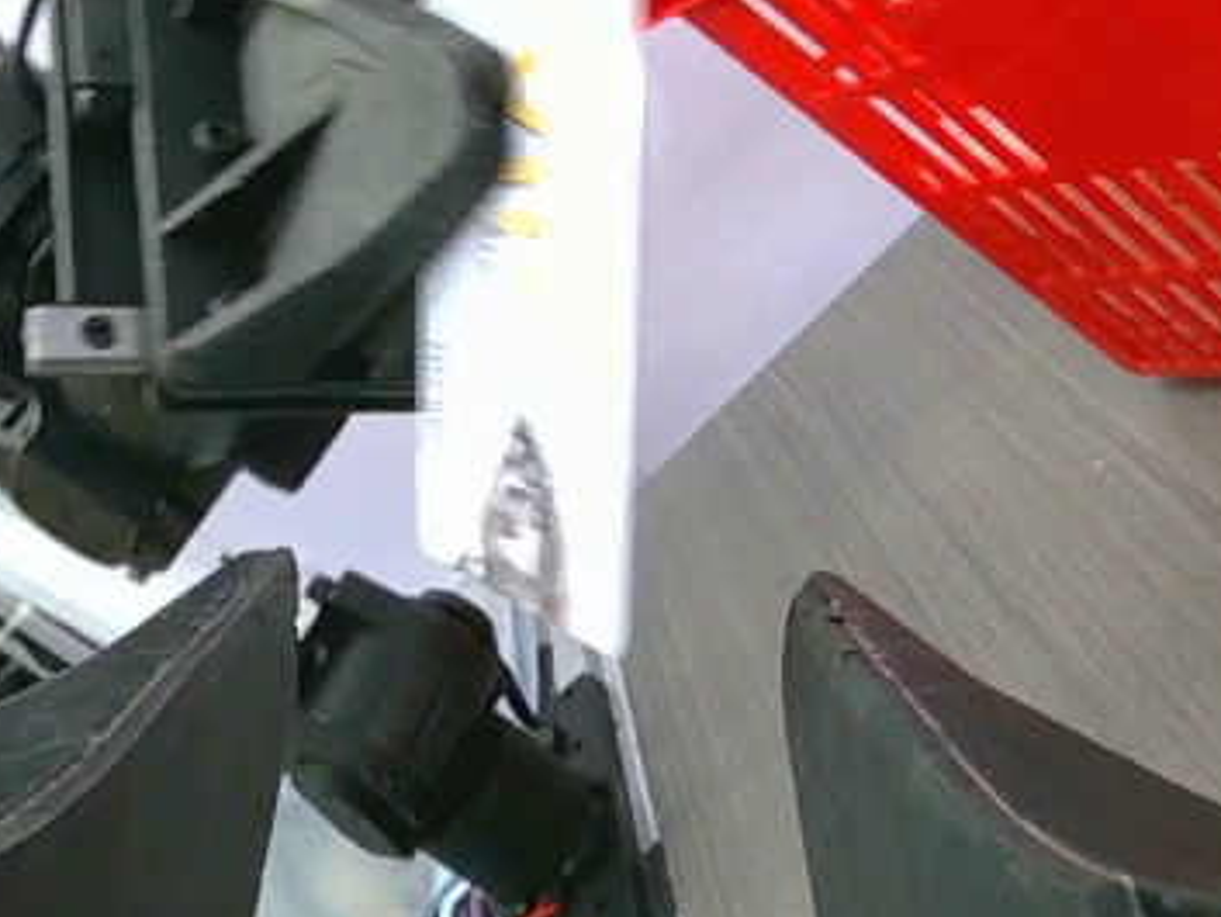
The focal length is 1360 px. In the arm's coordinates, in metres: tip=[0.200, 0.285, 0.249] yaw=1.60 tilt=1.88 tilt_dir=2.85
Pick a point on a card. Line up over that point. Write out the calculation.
Card: at (527, 430)
Spot straight below the gripper: (533, 595)
Gap right in the picture ≈ 0.011 m
Gap up in the picture ≈ 0.006 m
Picture right, in the arm's axes = (cos(yaw), sin(yaw)) = (cos(1.60), sin(1.60)) = (-0.029, 1.000)
Picture up, in the arm's axes = (-sin(yaw), cos(yaw)) = (-1.000, -0.029)
Move = gap right · picture right + gap up · picture up = 0.011 · (-0.029, 1.000) + 0.006 · (-1.000, -0.029) = (-0.006, 0.011) m
Goal = tip + move = (0.200, 0.285) + (-0.006, 0.011) = (0.194, 0.296) m
Distance to move = √((-0.006)² + 0.011²) = 0.013 m
Lined up to begin with (within 0.02 m)? 0.013 < 0.02, so yes
